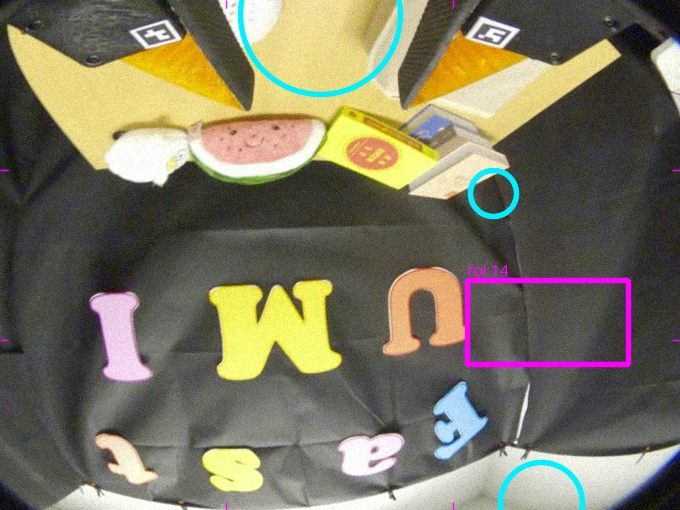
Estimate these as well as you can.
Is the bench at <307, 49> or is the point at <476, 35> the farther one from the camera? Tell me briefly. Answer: The bench at <307, 49> is more distant.
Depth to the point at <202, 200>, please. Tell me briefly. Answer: The camera is 82.8 cm from the point at <202, 200>.
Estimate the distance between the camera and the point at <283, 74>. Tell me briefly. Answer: 43.8 cm from the camera.
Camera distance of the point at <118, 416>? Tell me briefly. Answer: The depth is 61.1 cm.
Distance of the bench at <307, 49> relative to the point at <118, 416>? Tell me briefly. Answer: Approximately 122.3 cm.
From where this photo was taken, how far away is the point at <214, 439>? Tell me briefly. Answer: It's about 71.7 cm away.
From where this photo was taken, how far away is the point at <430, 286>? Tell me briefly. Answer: Roughly 103.3 cm.
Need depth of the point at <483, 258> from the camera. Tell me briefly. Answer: Approximately 107.7 cm.
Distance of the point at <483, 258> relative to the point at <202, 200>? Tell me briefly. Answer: I'd say 103.1 cm.
